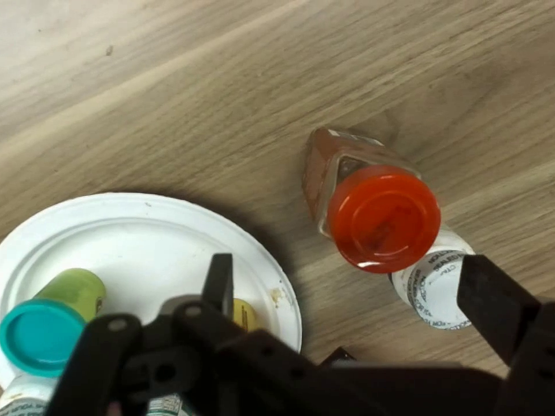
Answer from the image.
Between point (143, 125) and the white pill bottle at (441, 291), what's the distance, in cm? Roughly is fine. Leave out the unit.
19

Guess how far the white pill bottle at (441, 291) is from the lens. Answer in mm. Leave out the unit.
211

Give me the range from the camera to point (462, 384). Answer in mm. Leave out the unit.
91

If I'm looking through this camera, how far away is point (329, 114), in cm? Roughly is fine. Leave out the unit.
26

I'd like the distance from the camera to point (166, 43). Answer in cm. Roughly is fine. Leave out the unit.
24

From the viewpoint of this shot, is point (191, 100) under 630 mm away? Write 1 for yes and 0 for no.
1

